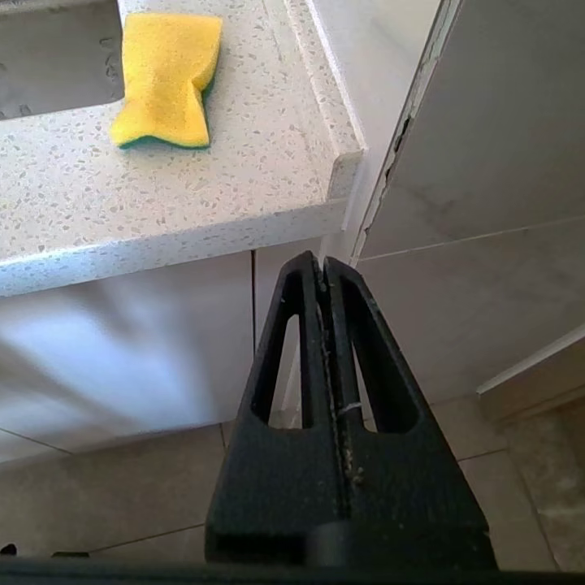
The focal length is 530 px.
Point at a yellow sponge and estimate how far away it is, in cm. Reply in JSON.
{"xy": [172, 41], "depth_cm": 33.9}
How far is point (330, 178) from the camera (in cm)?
30.4
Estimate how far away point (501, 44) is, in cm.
21.0
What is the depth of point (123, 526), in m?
1.06
